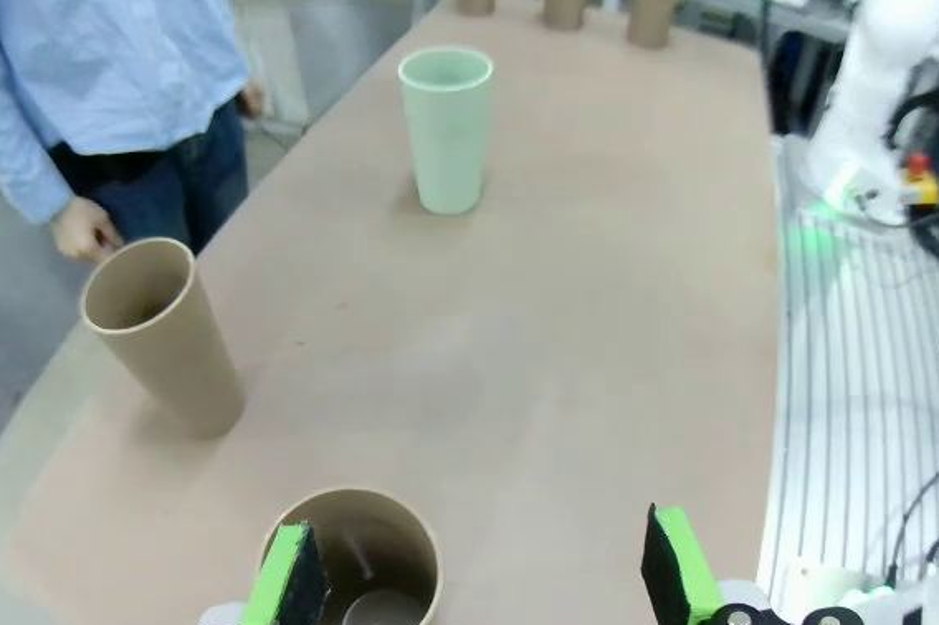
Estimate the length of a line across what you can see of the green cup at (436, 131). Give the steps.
Physical size: about 7.7 cm
Opposite edges: (409, 131), (488, 131)
Size in the image = 488 - 409 = 79 px
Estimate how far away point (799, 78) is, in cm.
204.3
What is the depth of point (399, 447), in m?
0.47
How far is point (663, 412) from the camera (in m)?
0.47
